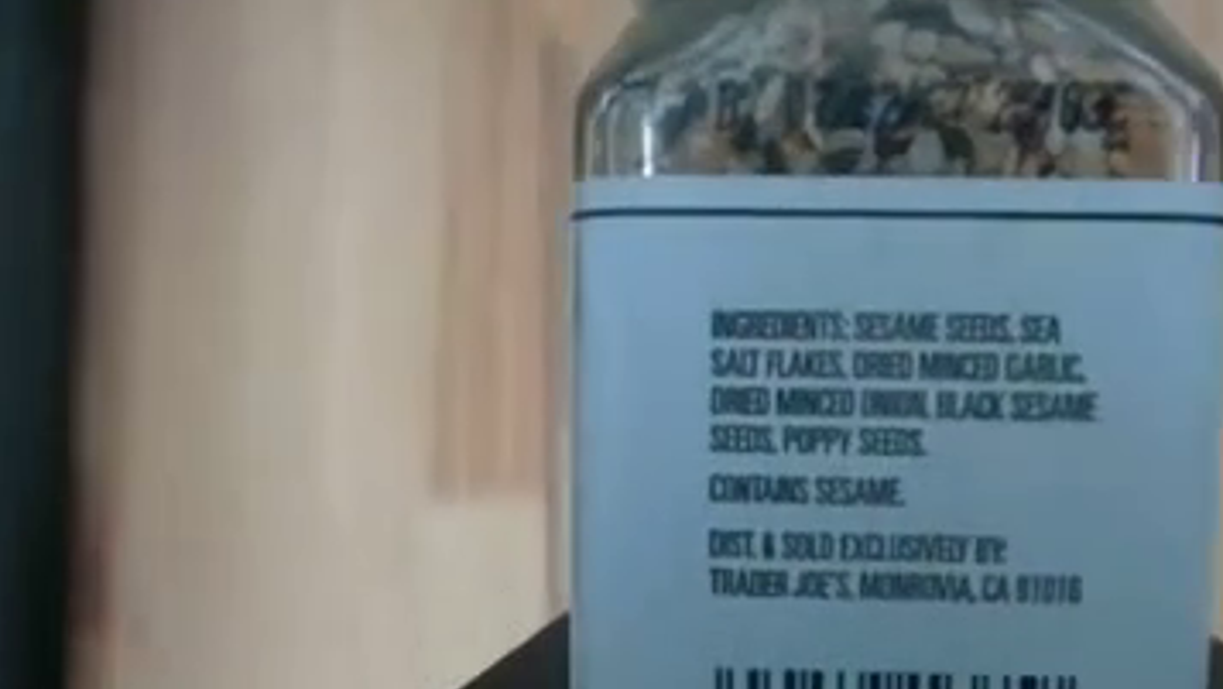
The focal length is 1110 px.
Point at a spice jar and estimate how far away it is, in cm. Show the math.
Position in the image: (902, 221)
Opposite edges: (573, 442), (1217, 442)
Apparent size = 1217 - 573 = 644 px
Actual size ≈ 4.0 cm
Depth = focal length × actual size / apparent size = 1110 × 4.0 / 644 = 6.9 cm
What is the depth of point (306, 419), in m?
0.210
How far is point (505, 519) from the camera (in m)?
0.204
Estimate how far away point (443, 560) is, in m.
0.204
